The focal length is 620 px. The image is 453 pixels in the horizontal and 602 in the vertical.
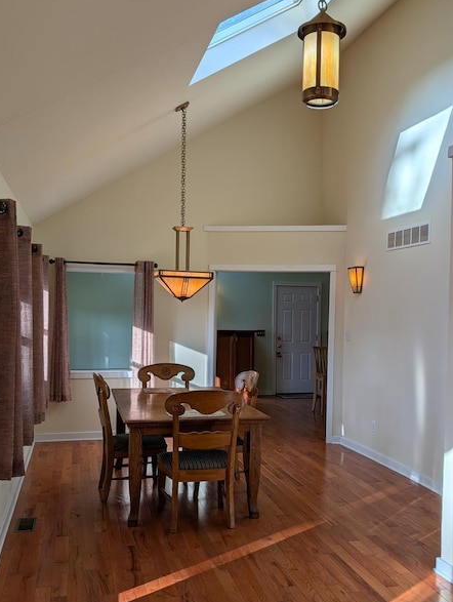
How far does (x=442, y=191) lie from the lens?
5.22 m

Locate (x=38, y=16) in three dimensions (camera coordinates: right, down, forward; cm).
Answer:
(-68, -103, 235)

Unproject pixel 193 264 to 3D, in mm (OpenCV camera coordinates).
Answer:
(-391, -433, 7380)

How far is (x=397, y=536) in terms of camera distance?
4041mm

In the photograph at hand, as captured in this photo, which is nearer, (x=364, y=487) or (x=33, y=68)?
(x=33, y=68)

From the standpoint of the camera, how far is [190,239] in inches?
292

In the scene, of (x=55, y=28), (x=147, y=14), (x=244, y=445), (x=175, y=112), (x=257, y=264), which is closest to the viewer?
(x=55, y=28)

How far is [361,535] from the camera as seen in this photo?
4061mm

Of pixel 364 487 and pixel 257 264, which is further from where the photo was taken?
pixel 257 264

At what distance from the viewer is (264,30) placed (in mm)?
5145

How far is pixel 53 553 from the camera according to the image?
3765 mm

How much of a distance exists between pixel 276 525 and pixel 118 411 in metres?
1.53

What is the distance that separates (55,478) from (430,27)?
523cm

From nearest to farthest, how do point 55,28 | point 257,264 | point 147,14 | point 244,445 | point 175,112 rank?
1. point 55,28
2. point 147,14
3. point 244,445
4. point 175,112
5. point 257,264

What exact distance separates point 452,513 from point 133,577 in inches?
71.5

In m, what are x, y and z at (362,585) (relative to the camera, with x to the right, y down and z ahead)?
(0.75, 1.57, 3.30)

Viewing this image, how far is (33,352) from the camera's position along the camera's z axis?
5019 mm

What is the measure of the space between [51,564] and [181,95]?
3539mm

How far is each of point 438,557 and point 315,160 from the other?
5.48 metres

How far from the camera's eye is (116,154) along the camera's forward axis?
5.69 m

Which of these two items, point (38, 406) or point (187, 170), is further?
point (187, 170)

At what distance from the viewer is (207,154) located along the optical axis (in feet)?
25.0

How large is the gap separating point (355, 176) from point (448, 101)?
1.82 metres
